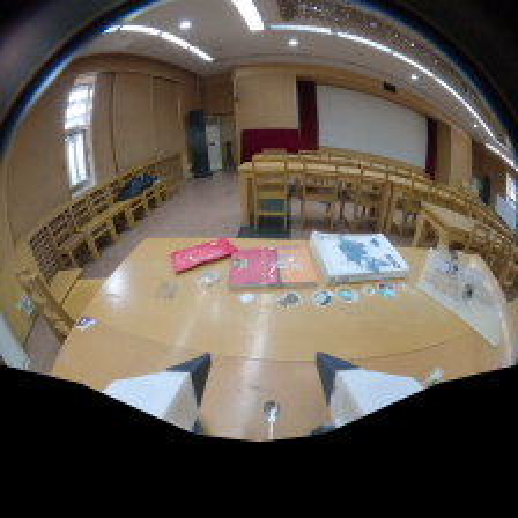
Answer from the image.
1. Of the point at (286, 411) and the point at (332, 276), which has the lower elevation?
the point at (286, 411)
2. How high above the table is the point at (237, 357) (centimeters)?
0.0 cm
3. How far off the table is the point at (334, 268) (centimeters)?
3.2 cm
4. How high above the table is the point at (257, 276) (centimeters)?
1.7 cm
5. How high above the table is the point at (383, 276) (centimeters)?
1.6 cm
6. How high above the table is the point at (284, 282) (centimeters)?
1.6 cm
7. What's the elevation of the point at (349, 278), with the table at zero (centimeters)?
1.7 cm
